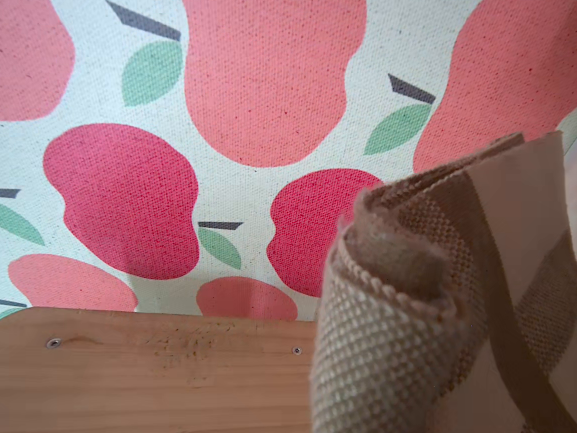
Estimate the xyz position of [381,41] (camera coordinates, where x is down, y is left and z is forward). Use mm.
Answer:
(-125, -73, 258)

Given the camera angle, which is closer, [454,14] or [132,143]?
[454,14]

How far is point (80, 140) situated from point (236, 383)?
24.0cm

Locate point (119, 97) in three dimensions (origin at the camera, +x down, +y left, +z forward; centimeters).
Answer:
(-8.7, 13.0, 30.1)

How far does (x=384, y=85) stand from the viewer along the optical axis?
0.28m

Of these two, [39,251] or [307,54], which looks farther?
[39,251]

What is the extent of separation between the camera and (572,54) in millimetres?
246

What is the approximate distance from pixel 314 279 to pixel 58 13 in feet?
1.03

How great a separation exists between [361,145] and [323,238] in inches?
4.38

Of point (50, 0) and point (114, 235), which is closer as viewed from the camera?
point (50, 0)

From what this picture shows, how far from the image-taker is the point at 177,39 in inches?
10.68

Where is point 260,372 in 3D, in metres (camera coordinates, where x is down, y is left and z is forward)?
(0.141, 0.024, 0.326)

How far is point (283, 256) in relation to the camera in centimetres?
39.6

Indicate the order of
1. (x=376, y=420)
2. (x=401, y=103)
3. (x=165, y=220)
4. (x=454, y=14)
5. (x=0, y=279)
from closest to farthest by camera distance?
(x=376, y=420), (x=454, y=14), (x=401, y=103), (x=165, y=220), (x=0, y=279)

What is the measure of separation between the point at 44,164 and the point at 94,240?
84mm

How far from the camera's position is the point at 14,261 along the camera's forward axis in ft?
1.38

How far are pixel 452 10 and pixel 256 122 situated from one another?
17.4 cm

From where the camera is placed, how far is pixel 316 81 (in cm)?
28.0

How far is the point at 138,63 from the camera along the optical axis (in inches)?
11.20

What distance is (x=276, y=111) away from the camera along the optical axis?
0.974ft

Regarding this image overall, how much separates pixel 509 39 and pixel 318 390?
293 mm

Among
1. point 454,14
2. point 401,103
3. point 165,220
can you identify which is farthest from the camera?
point 165,220

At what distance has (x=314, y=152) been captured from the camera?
0.32 m
